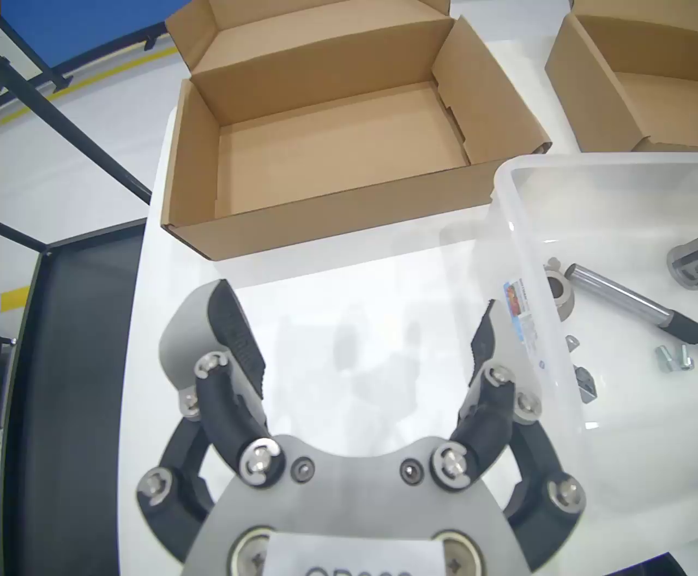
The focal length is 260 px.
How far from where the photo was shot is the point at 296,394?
0.734 feet

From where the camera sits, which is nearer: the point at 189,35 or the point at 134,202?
the point at 189,35

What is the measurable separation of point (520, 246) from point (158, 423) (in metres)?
0.320

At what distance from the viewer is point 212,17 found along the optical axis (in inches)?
14.27

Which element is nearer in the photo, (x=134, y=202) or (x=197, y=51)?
(x=197, y=51)

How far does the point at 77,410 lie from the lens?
16.24 inches

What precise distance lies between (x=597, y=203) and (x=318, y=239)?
0.241 m

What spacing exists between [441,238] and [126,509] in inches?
15.11

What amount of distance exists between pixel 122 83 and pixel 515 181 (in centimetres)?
208.0

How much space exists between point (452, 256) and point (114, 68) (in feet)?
7.506

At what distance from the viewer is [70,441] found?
0.391 m

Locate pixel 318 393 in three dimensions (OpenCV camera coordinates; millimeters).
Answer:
(-20, 87, 222)

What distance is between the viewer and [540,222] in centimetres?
22.1

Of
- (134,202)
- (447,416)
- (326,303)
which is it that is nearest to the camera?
(447,416)

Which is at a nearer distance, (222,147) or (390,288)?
(390,288)

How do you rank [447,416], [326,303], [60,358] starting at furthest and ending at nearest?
[60,358] → [326,303] → [447,416]

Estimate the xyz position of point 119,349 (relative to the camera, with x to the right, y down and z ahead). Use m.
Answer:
(-0.393, 0.105, 0.442)

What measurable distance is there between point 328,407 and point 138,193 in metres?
0.492

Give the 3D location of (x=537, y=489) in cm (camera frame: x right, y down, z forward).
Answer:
(5.3, 5.4, 6.6)

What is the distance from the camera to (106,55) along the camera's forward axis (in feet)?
4.772

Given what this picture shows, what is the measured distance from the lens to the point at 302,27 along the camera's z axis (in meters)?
0.326

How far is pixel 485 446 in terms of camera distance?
2.57 inches

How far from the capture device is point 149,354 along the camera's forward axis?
0.833ft
